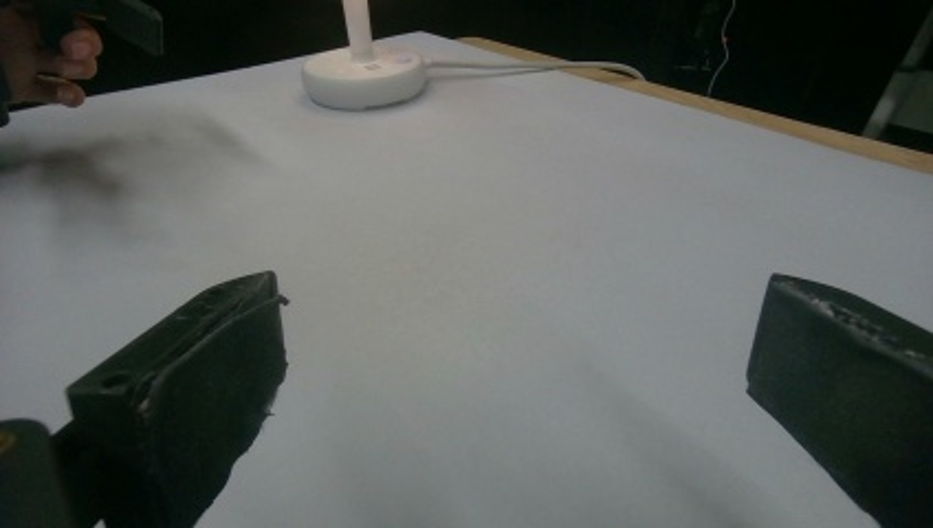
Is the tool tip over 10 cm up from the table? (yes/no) No
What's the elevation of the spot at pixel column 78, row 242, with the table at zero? 0.0 cm
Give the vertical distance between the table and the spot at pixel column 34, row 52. 7.8 cm
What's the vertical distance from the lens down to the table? 16.0 cm
